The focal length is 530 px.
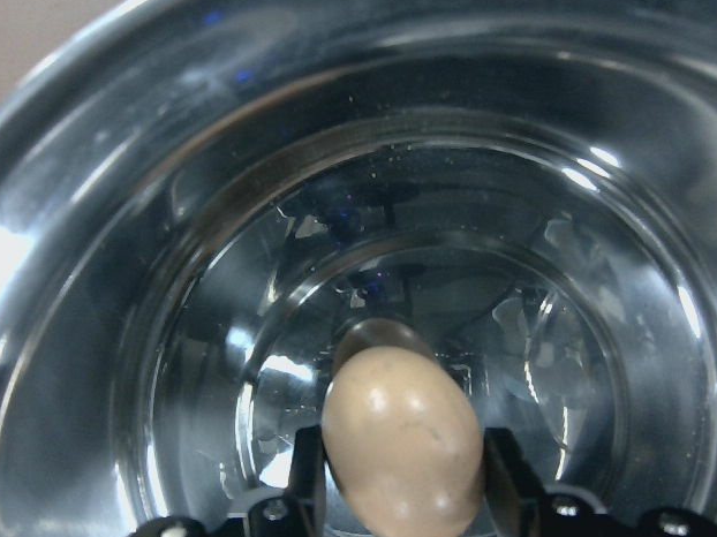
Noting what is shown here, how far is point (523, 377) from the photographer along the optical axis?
0.613 ft

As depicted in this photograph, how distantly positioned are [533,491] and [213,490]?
0.337ft

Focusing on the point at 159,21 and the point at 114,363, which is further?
the point at 114,363

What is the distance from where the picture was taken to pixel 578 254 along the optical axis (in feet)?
0.58

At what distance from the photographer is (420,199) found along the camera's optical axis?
6.69 inches

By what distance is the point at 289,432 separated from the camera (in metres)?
0.18

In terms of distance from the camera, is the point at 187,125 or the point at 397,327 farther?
the point at 397,327

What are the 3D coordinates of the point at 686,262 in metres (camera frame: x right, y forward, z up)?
(0.100, 0.162, 0.002)

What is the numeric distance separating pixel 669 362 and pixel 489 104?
0.359ft

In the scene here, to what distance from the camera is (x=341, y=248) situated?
6.95 inches

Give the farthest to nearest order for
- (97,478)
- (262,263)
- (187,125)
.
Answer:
(262,263)
(97,478)
(187,125)

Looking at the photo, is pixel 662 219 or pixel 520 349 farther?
pixel 520 349

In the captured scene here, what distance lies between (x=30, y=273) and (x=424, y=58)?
0.09 meters

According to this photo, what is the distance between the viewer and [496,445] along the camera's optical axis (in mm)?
143

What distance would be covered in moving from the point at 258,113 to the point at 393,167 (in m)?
0.05

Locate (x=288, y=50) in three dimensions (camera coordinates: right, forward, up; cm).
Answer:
(-1.3, 10.3, 4.2)

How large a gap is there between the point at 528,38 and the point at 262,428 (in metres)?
0.14

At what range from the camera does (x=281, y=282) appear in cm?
17.4

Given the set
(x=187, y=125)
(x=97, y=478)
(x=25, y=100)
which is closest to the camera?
(x=25, y=100)

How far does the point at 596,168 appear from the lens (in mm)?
156

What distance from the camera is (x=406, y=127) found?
149 mm

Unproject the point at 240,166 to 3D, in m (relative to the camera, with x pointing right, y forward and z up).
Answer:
(-0.030, 0.136, 0.026)

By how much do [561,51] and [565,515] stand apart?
0.313 feet
